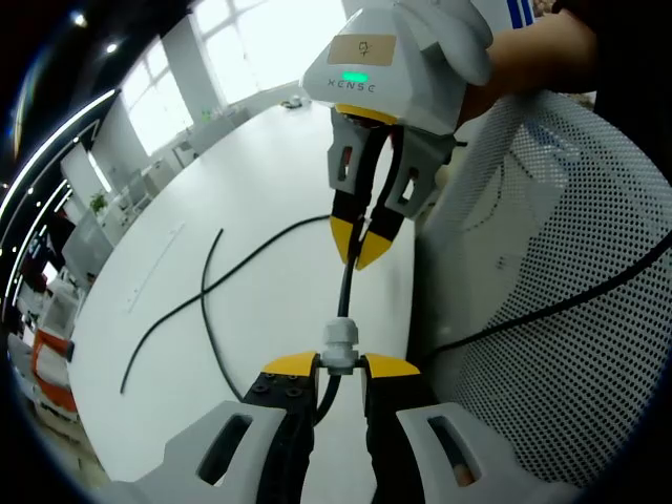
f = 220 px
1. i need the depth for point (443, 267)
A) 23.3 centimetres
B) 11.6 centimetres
A)
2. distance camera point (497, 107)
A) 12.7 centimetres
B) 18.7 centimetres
A)
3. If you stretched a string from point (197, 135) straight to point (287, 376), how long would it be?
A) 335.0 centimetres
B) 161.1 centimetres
B)
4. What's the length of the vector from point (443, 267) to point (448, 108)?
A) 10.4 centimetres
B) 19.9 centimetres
B)
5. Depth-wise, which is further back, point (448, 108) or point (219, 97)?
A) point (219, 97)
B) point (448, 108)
A)
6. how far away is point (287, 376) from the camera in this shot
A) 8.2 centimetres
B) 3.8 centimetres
A)
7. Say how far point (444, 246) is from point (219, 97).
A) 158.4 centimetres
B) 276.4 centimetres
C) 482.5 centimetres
B)
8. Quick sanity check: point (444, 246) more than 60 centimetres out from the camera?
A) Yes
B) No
B)
